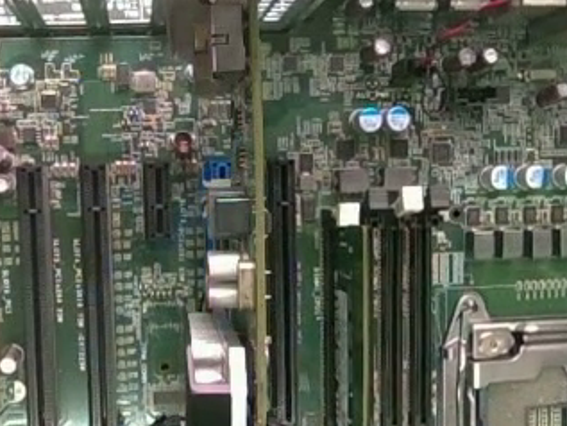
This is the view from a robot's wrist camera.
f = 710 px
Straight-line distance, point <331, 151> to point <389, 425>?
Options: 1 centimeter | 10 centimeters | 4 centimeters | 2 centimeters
10 centimeters
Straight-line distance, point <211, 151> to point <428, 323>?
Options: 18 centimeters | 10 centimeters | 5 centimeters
10 centimeters
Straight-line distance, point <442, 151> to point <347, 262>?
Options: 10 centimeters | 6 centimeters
6 centimeters
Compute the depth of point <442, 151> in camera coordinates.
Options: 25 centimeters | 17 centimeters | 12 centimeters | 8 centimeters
25 centimeters
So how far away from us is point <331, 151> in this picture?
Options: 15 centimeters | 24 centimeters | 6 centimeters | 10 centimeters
24 centimeters
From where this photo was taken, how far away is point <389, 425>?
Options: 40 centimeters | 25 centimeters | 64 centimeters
25 centimeters
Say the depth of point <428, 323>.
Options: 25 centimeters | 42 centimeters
25 centimeters
